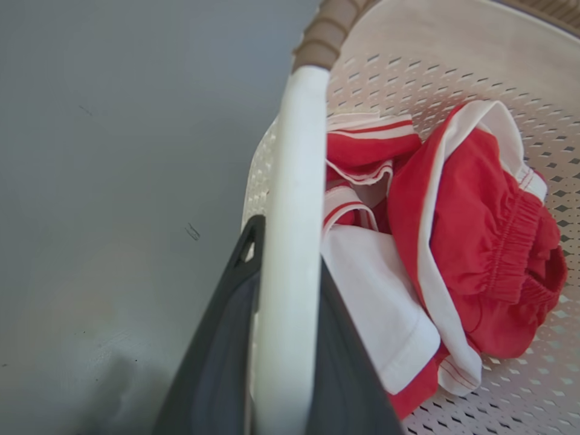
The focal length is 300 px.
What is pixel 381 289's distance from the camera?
0.163m

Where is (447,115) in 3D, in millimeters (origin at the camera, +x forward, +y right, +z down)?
(181, 94, -61)

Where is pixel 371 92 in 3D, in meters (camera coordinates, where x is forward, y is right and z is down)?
(0.156, 0.042, -0.066)

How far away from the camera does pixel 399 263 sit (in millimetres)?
172

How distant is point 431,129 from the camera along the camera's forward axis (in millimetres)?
187

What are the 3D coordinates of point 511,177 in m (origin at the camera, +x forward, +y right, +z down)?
(0.172, 0.124, -0.022)

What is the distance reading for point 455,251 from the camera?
0.516 ft

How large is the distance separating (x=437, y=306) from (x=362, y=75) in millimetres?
126

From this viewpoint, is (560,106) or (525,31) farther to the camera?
(560,106)

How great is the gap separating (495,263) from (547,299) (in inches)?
3.67

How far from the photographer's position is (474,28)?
128mm

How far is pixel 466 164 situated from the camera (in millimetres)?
159

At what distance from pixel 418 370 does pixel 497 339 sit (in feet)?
0.266

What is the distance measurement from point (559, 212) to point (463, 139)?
0.142 metres

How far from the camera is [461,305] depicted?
0.581 ft

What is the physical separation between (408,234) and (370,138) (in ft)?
0.187

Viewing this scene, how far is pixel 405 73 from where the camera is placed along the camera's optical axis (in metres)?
0.148

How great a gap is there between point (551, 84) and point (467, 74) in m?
0.053

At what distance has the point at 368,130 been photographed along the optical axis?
17.0 centimetres
